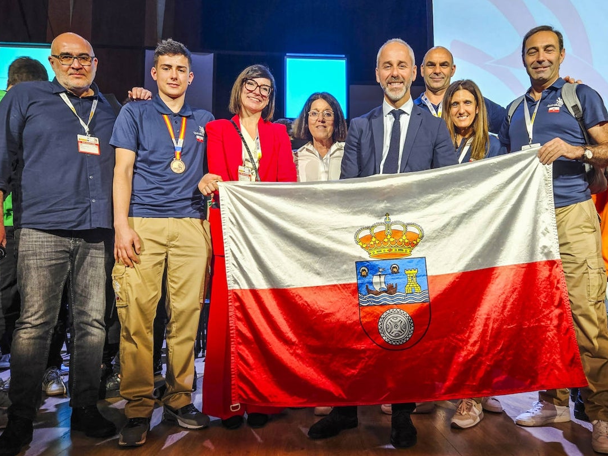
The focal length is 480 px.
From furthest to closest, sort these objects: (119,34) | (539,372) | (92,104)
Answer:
(119,34)
(92,104)
(539,372)

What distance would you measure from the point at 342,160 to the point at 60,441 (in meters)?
1.84

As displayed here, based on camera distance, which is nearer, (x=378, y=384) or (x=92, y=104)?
(x=378, y=384)

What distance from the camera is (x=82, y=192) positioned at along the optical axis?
2.28m

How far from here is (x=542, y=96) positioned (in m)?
2.45

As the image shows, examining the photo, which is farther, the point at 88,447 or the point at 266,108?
the point at 266,108

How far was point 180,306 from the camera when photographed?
2.36 m

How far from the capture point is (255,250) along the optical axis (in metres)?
2.20

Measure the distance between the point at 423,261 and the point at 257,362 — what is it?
2.80 feet

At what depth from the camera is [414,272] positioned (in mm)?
2092

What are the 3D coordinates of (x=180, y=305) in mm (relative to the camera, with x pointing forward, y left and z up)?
(2358, 606, -380)

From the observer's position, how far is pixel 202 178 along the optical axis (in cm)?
233

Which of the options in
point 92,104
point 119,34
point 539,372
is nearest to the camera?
point 539,372

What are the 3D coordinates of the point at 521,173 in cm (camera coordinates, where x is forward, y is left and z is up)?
(216, -98, 25)

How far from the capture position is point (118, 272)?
7.43 ft

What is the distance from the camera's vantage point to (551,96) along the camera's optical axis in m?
2.42

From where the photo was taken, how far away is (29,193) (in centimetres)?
222

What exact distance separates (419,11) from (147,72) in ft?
11.7

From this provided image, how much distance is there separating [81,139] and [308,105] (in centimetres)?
151

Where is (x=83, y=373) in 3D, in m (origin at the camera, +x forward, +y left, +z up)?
(2.25, 1.03, -0.68)

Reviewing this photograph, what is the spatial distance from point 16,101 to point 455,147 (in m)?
2.27

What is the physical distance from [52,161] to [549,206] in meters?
2.30

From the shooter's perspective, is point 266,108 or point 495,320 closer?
point 495,320
